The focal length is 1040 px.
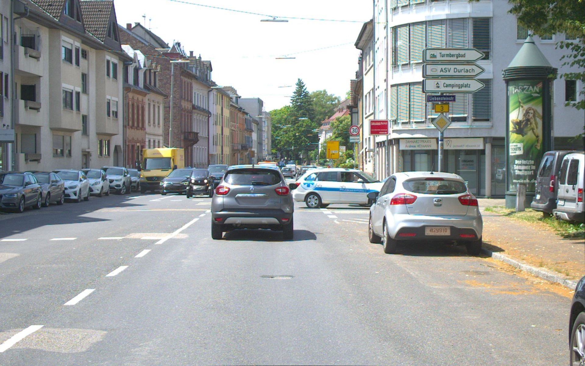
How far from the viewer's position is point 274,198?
2129 cm

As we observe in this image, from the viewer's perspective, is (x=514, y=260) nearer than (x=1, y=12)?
Yes

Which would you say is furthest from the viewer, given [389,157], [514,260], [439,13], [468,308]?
[389,157]

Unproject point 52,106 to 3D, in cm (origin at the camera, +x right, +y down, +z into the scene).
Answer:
(-1317, -399, 5766)

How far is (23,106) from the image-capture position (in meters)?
53.4

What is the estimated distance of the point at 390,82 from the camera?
5859 cm

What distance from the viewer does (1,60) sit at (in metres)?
46.2

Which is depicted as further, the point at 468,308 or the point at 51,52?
the point at 51,52

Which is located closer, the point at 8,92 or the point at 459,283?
the point at 459,283

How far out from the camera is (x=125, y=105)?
76.0 meters

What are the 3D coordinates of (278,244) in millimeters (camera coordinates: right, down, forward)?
(-230, 1293, 20890)

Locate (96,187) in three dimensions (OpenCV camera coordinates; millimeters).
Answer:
(-9228, 380, 49705)

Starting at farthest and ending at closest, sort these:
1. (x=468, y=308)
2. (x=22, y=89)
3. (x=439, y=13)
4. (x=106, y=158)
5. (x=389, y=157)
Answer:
1. (x=106, y=158)
2. (x=389, y=157)
3. (x=22, y=89)
4. (x=439, y=13)
5. (x=468, y=308)

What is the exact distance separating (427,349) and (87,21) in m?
59.0

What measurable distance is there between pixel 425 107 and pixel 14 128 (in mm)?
19601

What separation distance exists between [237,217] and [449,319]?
35.8 ft

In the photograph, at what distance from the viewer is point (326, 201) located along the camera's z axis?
39208 millimetres

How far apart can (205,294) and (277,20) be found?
122 ft

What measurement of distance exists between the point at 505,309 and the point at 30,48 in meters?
45.9

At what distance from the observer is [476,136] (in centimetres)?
4761

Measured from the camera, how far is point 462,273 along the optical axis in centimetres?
1543

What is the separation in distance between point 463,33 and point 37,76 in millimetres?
24764

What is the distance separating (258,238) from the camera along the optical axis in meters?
22.5
